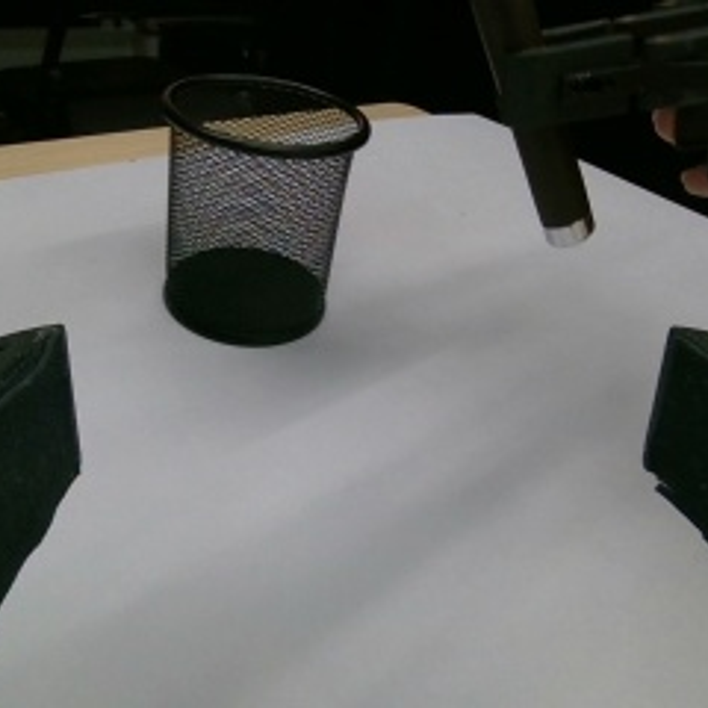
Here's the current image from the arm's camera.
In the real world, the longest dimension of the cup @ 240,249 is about 0.13 meters.
